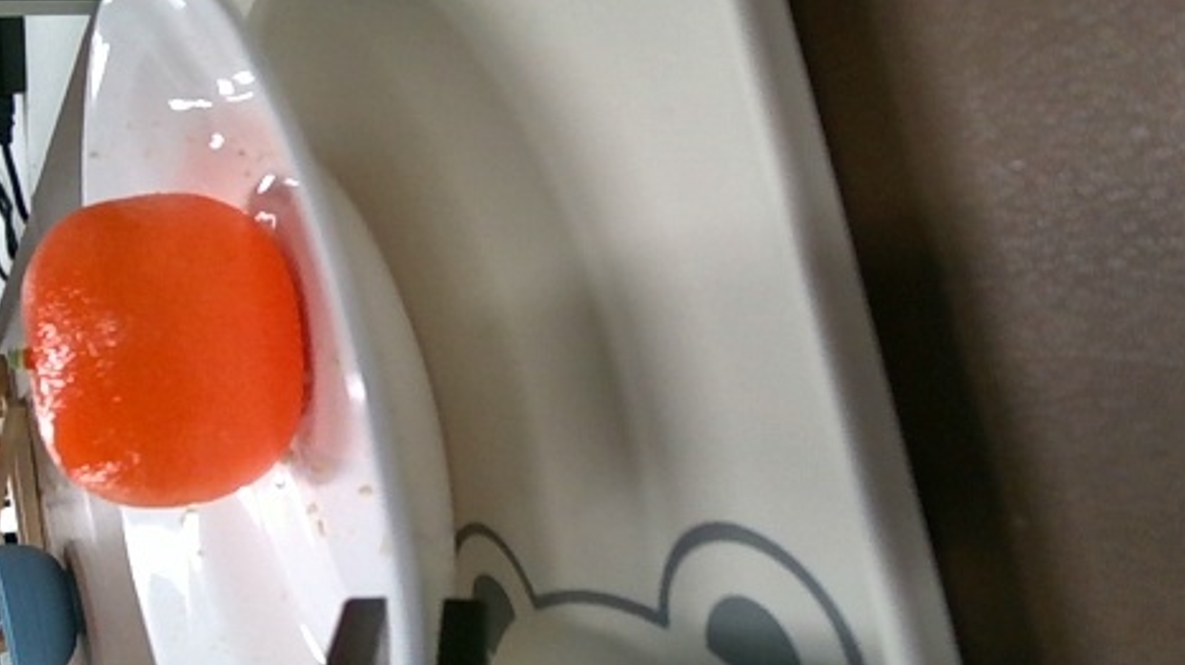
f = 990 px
is the orange over 1 inch wide
(yes/no)

Yes.

Find the real distance, not the image one, between the orange @ (159,299) and the white plate @ (245,579). [inches] Just the number.

4.3

